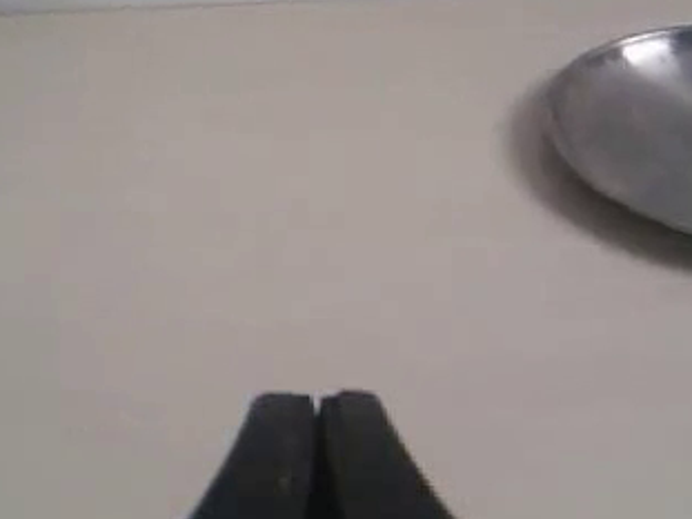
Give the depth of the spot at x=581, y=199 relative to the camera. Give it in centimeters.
49.9 centimeters
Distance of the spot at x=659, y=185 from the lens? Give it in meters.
0.499 meters
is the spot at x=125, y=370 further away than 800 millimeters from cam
no
